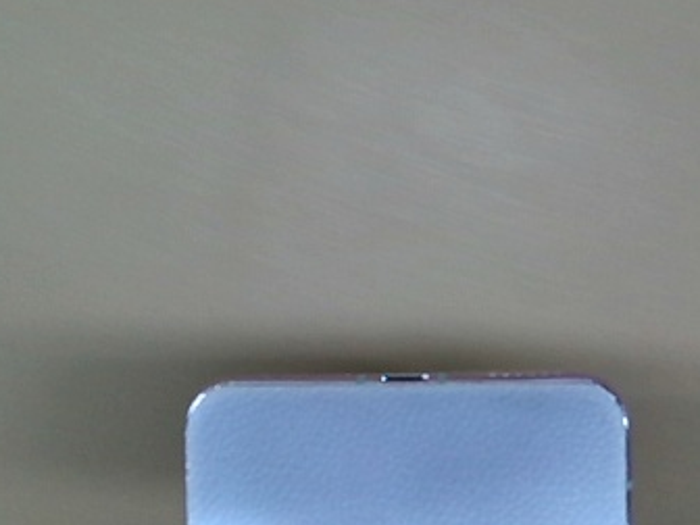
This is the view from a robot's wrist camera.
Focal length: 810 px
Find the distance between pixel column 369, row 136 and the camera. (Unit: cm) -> Roughly 17.4 centimeters.
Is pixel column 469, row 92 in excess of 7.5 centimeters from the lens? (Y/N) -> Y
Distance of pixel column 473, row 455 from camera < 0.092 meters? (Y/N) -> N
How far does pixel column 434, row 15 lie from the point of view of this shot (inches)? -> The depth is 6.8 inches.
